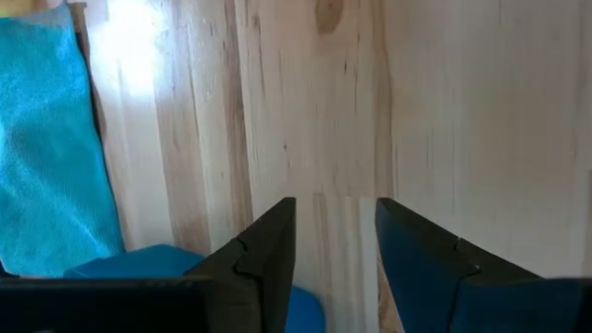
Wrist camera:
the blue towel at column 55, row 219 horizontal offset from tool tip (millimetres; use signs: + is right) = -250
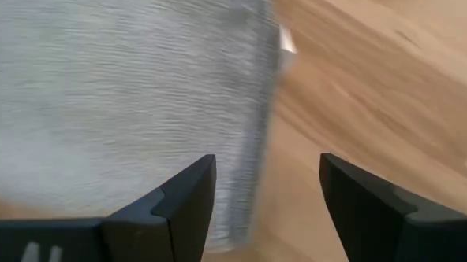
the fuzzy grey towel at column 133, row 60 horizontal offset from tool tip (millimetres; count right as positive) = -76
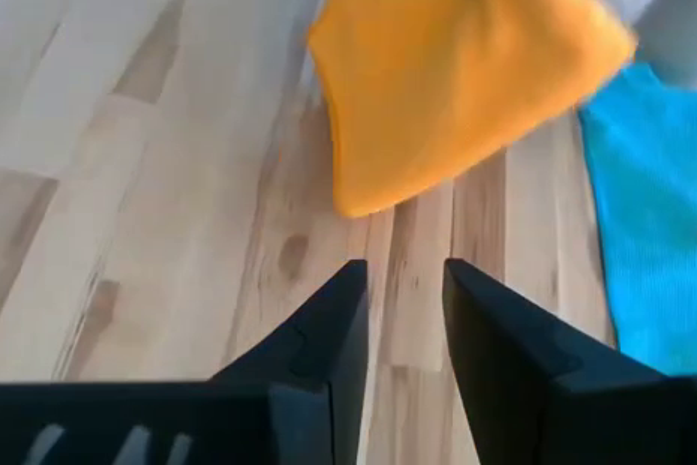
the light blue towel at column 694, row 194 horizontal offset from tool tip (millimetres; use signs: + is right) = +249
